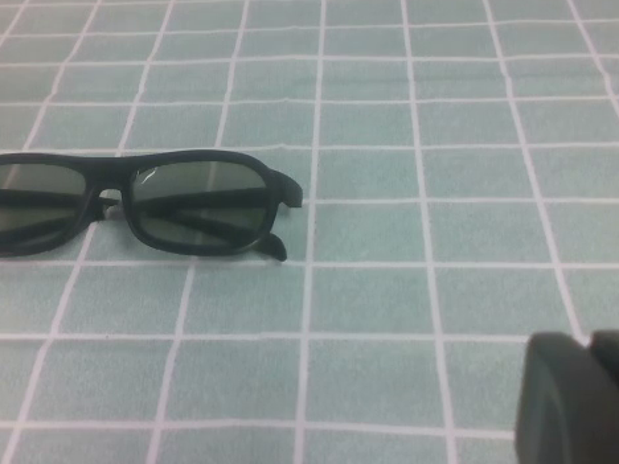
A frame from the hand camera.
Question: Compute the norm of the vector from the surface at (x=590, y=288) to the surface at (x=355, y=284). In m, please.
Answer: 0.090

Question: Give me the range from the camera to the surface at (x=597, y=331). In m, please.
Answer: 0.299

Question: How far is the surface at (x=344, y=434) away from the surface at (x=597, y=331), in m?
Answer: 0.103

